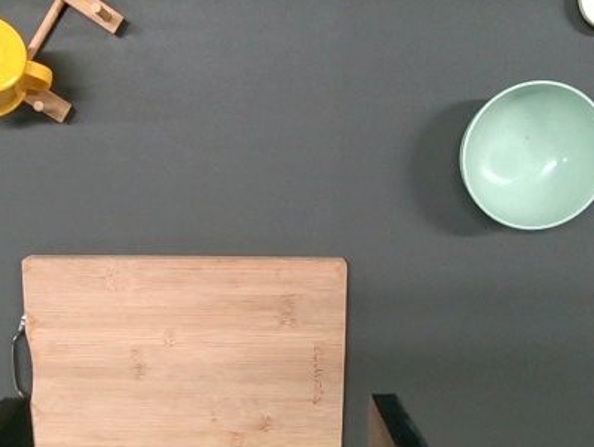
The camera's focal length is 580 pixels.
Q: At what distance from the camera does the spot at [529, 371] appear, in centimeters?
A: 63.3 cm
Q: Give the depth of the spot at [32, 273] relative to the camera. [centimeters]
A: 57.2 cm
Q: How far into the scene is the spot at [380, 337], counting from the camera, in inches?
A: 24.3 in
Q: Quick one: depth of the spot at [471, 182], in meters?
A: 0.574 m
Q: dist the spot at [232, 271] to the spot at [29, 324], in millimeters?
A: 222 mm
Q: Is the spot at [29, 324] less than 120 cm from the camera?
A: yes
